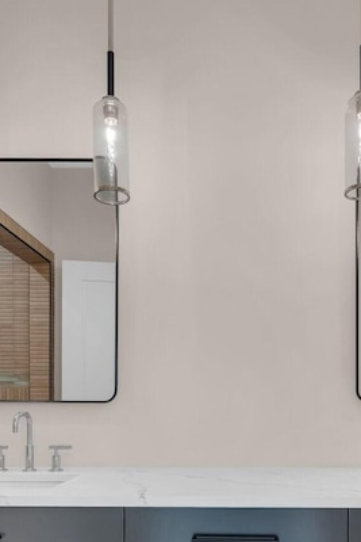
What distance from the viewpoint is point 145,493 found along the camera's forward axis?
1.46 metres

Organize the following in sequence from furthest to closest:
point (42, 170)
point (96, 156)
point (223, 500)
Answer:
1. point (42, 170)
2. point (96, 156)
3. point (223, 500)

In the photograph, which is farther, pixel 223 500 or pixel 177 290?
pixel 177 290

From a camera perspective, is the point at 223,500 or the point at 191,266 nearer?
the point at 223,500

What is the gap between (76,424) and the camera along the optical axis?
2158 mm

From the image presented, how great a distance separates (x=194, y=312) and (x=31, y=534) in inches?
39.7

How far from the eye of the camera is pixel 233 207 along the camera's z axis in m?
2.27

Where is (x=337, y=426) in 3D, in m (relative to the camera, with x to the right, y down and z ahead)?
(0.57, 0.56, 2.05)

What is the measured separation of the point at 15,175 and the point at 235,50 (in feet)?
3.03

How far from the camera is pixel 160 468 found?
2057 millimetres

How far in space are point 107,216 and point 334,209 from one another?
0.82 m

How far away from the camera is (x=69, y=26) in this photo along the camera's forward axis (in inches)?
98.4

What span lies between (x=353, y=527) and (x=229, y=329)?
3.10 ft

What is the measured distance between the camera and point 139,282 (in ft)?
7.36

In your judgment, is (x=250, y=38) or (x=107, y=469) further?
(x=250, y=38)

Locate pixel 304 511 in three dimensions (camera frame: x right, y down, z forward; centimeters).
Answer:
(31, 60, 139)

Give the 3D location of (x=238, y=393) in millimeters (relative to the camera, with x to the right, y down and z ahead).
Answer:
(211, 448, 2120)

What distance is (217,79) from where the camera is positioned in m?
2.39

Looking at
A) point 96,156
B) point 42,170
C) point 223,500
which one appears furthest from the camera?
point 42,170

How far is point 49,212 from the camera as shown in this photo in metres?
2.32

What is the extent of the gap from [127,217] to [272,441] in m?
0.97

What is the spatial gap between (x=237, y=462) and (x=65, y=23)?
5.67 ft

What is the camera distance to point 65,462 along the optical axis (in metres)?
2.12
